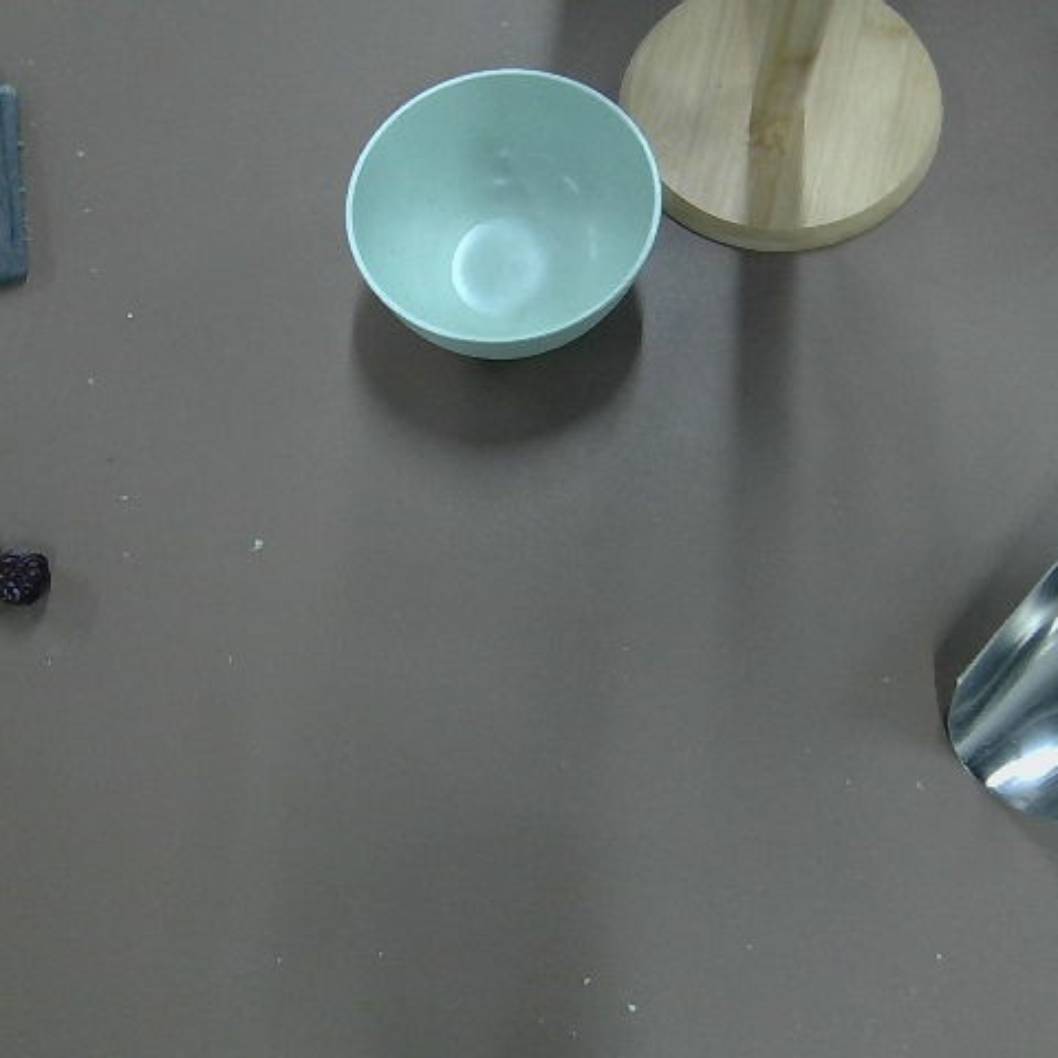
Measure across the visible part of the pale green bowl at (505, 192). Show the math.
Real span: about 13.0 cm
Edge pixels: (398, 314), (610, 102)
Span in the image = sqrt((610 - 398)^2 + (314 - 102)^2) = 300 px
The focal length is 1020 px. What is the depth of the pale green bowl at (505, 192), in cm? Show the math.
Depth = focal length * real span / span in the image = 1020 * 13.0 / 300 = 44.2 cm
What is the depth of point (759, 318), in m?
0.47
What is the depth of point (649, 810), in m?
0.41
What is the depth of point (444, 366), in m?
0.48
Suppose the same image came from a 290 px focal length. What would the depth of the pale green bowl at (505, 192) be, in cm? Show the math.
Depth = focal length * real span / span in the image = 290 * 13.0 / 300 = 12.6 cm
